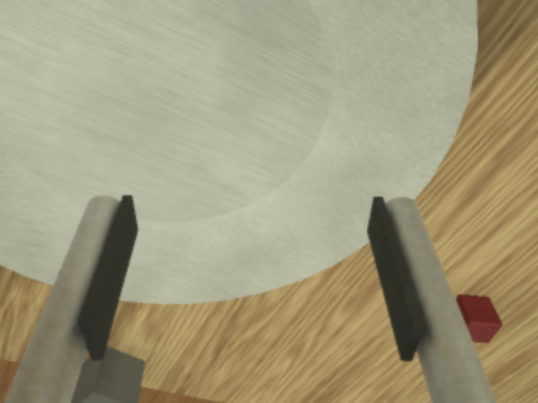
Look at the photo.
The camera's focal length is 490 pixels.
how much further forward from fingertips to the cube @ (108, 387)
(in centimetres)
That'd be 7.5 cm.

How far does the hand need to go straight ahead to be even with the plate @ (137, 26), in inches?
3.5 in or so.

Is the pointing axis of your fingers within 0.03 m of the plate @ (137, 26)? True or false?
false

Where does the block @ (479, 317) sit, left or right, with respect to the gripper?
From what I can see, right.

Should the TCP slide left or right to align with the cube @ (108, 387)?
Left, as far as I can tell.

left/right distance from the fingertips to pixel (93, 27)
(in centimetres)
Roughly 6.1 cm to the left.

